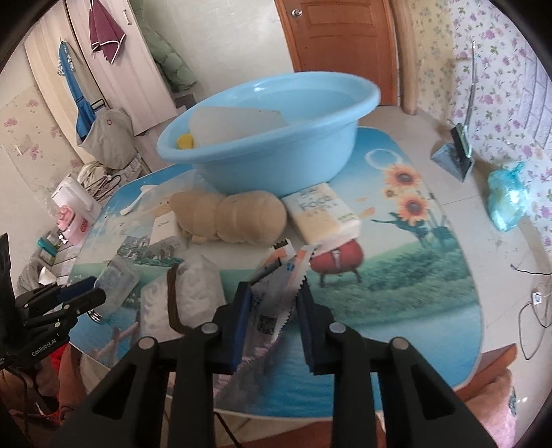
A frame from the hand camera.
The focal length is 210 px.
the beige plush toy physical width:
1.5 inches
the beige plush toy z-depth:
6.0 inches
